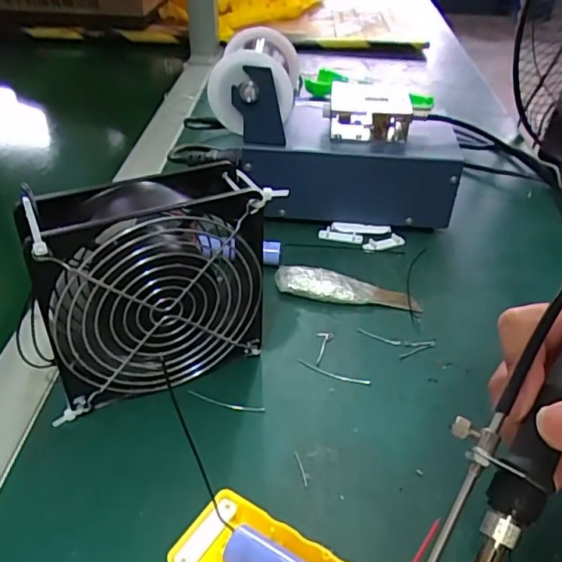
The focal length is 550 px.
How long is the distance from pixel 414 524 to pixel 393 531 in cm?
1.1

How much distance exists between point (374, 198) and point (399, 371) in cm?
16.6

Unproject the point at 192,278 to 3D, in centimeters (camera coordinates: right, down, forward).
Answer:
(-4.8, -0.1, 29.7)

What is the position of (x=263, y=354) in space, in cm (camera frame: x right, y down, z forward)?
(-1.1, 4.8, 36.0)

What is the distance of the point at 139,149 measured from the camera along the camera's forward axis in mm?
722

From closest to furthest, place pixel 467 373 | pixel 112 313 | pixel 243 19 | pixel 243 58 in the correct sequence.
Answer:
pixel 112 313
pixel 467 373
pixel 243 58
pixel 243 19

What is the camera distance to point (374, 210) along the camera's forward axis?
0.467 metres

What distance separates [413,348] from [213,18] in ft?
2.187

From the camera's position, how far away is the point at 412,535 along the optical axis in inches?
10.67

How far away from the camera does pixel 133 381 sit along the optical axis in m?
0.319

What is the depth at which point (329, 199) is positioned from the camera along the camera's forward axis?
462 mm

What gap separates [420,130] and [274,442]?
0.948 ft

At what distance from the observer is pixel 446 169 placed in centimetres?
44.0

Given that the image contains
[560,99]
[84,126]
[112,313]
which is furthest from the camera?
[84,126]

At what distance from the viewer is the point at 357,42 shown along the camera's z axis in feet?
3.044

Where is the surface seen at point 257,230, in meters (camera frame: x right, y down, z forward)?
(-0.013, -0.027, 0.298)

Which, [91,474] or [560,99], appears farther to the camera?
[560,99]

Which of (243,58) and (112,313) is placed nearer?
(112,313)

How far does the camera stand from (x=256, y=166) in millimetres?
453

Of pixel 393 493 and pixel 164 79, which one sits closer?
pixel 393 493

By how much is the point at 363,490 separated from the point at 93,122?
3.480 ft

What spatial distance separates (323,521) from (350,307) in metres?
0.163

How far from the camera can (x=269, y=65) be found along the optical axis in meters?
0.412
